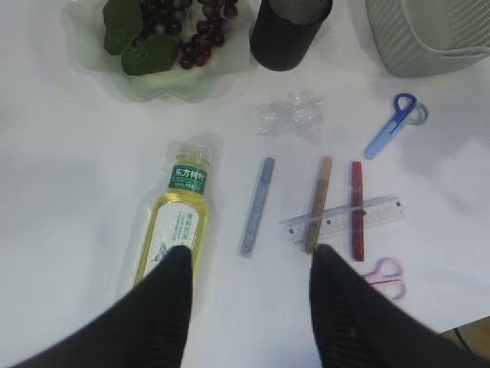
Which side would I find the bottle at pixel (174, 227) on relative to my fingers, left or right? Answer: left
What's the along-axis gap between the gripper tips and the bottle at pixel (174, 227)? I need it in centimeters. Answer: 24.5
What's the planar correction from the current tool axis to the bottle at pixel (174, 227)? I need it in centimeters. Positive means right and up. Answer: (-7.8, -12.3)
